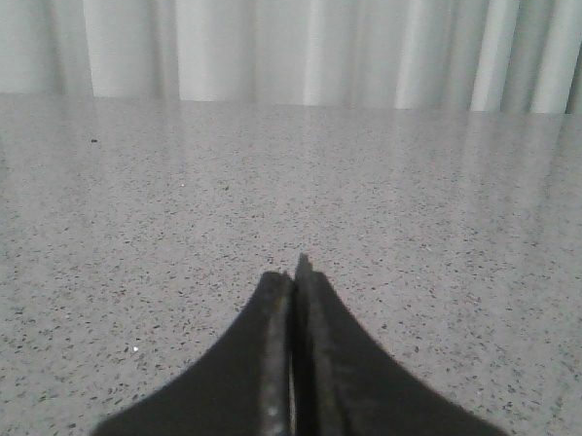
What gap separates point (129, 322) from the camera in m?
0.240

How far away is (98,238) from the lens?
0.315 m

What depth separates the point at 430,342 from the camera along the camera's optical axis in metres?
0.232

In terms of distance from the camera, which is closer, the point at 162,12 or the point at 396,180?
the point at 396,180

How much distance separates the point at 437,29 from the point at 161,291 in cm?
55.0

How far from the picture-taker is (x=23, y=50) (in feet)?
2.201

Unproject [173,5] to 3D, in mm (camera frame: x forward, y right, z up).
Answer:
(652, -162, 293)

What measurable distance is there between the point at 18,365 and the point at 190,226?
142 mm

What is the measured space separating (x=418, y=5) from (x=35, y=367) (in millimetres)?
603

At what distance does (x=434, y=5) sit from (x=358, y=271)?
0.484 m

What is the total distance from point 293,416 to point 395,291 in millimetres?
172

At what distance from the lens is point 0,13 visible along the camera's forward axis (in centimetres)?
64.5

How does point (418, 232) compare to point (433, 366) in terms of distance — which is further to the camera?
point (418, 232)

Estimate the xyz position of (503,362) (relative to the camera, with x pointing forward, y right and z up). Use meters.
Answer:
(0.221, 0.097, -0.066)

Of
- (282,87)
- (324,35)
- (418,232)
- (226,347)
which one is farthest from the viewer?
(282,87)

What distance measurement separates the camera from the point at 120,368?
21.3 centimetres

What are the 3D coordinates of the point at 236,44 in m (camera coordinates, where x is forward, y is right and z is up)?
(0.667, -0.078, 0.245)

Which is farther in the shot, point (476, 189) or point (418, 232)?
point (476, 189)

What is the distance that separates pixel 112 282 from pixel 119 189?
13.9cm

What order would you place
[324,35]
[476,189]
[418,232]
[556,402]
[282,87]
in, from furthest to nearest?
[282,87] > [324,35] > [476,189] > [418,232] > [556,402]

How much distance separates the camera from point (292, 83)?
2.239ft

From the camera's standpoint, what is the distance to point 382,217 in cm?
35.3

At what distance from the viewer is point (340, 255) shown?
0.993ft
